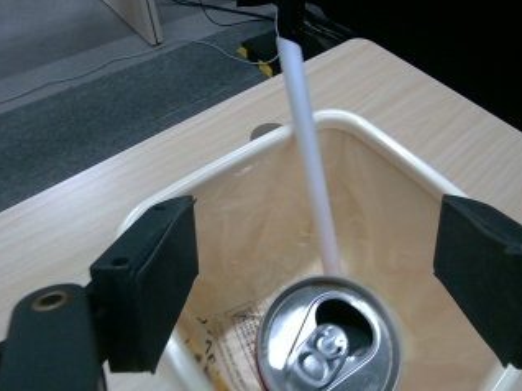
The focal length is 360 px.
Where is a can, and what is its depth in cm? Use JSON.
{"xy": [327, 337], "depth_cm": 13.6}
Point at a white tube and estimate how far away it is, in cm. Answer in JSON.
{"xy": [289, 48], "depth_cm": 18.2}
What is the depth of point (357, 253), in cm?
28.3
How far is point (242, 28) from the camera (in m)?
1.669
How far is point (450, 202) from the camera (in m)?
0.093
